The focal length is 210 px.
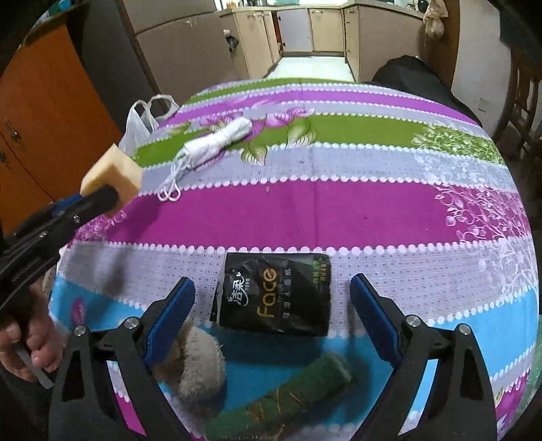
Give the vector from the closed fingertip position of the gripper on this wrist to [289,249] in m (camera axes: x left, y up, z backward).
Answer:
(-0.010, 0.019, -0.013)

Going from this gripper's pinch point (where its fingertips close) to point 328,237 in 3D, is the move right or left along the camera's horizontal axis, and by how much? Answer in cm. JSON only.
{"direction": "right", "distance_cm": 3.7}

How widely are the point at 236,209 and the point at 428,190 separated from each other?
0.564ft

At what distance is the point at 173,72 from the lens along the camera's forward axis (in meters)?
0.561

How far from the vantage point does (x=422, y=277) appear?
112 millimetres

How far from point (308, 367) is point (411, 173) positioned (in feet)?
0.586

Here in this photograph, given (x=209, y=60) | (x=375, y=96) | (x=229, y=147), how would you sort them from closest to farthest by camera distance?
(x=229, y=147)
(x=375, y=96)
(x=209, y=60)

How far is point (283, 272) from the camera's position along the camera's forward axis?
0.376 ft

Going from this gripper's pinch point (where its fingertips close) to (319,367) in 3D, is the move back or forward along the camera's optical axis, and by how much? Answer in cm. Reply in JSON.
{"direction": "back", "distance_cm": 4.4}

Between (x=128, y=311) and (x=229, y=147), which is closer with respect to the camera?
(x=128, y=311)

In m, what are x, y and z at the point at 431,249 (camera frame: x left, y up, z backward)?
(-0.117, -0.019, -0.120)

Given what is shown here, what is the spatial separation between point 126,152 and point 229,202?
0.510m

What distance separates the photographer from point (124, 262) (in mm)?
162

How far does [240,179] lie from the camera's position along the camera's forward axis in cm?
18.6

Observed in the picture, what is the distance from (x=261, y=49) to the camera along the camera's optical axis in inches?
53.96

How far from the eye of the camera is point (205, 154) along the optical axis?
203mm

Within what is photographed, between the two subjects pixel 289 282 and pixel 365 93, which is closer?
pixel 289 282

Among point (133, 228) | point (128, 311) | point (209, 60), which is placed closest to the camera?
point (128, 311)

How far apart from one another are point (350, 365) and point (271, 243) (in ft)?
0.321

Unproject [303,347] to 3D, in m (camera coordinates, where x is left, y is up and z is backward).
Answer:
(-0.018, -0.073, -0.106)

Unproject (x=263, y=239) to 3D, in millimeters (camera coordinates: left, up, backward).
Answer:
(7, -11, -150)

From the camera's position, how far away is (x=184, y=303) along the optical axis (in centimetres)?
9.9

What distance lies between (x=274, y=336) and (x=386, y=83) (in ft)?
4.126

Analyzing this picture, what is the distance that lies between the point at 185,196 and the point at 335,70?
2.211 m

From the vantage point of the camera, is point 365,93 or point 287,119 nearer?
point 287,119

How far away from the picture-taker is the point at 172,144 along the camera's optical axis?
0.252 meters

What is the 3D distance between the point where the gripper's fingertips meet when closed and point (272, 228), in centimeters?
4.2
